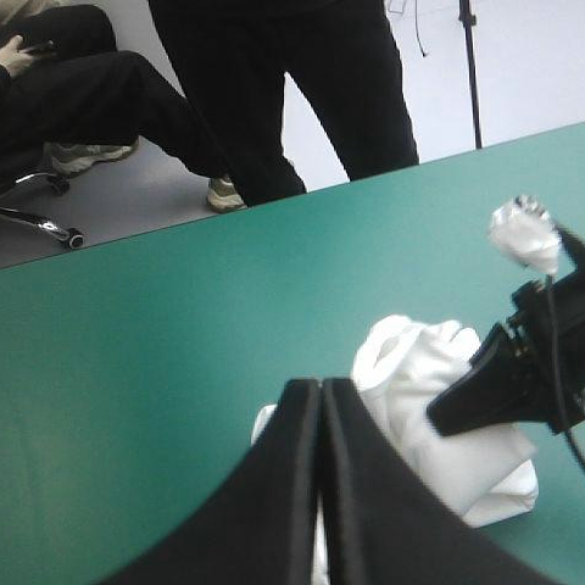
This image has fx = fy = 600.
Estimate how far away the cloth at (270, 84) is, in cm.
99.0
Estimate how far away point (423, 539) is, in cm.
6.6
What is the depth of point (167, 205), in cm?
192.8
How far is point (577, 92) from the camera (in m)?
2.018
